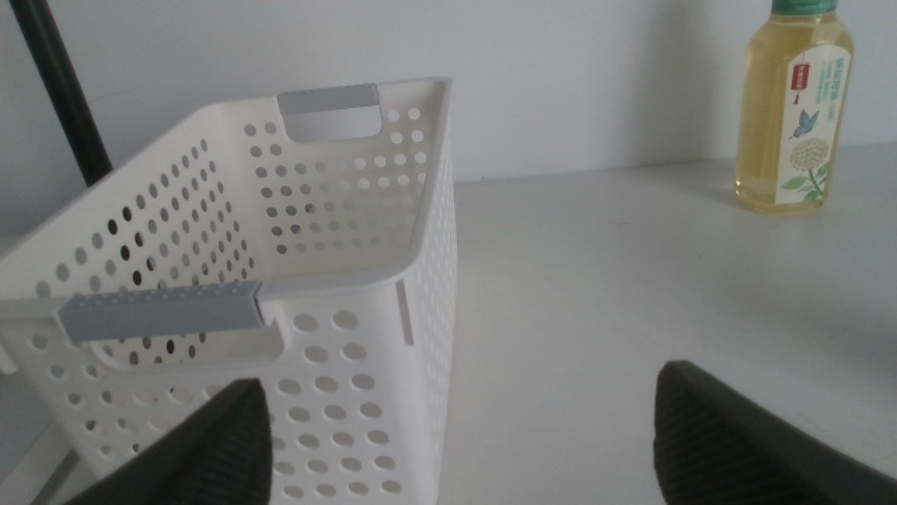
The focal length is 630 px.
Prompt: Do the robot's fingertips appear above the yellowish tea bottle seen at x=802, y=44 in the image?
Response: No.

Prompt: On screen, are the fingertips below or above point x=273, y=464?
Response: In the photo, the fingertips are above point x=273, y=464.

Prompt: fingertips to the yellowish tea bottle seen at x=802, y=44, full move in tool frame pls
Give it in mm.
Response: You'd move 240 mm right, 41 mm up and 357 mm forward.

